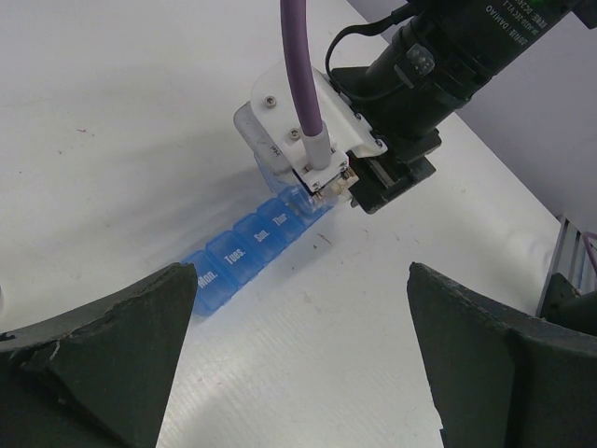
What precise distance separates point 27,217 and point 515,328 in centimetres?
26.4

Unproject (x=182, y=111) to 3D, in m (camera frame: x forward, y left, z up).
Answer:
(0.339, 0.109, 0.108)

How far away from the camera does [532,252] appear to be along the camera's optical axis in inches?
20.92

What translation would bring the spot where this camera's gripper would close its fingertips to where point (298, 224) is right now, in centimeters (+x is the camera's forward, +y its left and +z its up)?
(15.3, 0.0, 2.1)

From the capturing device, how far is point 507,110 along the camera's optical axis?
2.176 feet

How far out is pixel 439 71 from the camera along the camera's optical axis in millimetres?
194

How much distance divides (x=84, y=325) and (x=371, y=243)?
313mm

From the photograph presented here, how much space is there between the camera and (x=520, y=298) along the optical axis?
451mm

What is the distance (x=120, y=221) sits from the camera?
0.833 feet

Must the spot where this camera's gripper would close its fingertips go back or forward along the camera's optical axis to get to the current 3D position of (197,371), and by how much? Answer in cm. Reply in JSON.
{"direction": "forward", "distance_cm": 7.7}

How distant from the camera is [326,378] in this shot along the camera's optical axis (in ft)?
0.876

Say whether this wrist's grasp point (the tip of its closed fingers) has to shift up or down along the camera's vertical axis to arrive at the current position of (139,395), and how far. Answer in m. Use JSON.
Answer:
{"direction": "down", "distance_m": 0.029}

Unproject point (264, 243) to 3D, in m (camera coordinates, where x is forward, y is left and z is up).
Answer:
(0.275, 0.026, -0.012)

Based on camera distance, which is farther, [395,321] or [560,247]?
[560,247]

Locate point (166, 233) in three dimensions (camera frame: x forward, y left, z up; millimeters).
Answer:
(266, 97, -4)

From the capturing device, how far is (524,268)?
1.625ft

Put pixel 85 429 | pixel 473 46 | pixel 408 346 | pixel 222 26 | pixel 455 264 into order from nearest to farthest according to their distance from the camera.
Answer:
pixel 85 429, pixel 473 46, pixel 408 346, pixel 455 264, pixel 222 26

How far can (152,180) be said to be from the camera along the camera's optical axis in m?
0.284

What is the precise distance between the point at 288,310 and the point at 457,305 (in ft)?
0.636

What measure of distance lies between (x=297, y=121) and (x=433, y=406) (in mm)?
261

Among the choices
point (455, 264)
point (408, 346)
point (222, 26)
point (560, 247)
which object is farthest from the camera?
point (560, 247)

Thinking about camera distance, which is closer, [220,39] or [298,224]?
[298,224]

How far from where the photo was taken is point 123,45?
13.69 inches

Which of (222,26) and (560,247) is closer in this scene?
(222,26)

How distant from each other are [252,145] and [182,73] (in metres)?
0.243

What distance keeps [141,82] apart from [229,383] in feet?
0.894

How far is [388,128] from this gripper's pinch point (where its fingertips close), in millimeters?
121
